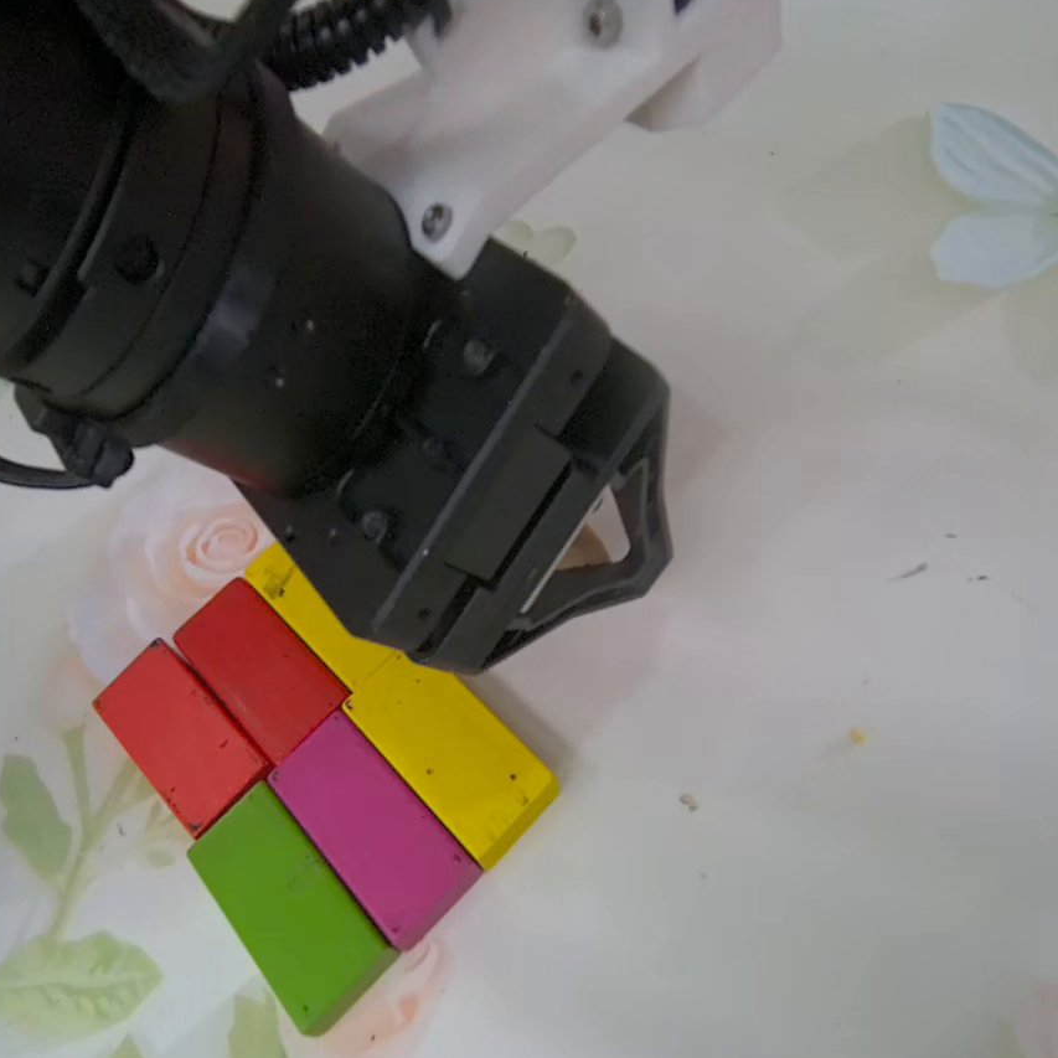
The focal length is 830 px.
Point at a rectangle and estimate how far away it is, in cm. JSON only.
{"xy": [372, 827], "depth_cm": 22.9}
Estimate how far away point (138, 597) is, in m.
0.299
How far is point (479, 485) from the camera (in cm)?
13.7
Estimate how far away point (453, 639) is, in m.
0.157
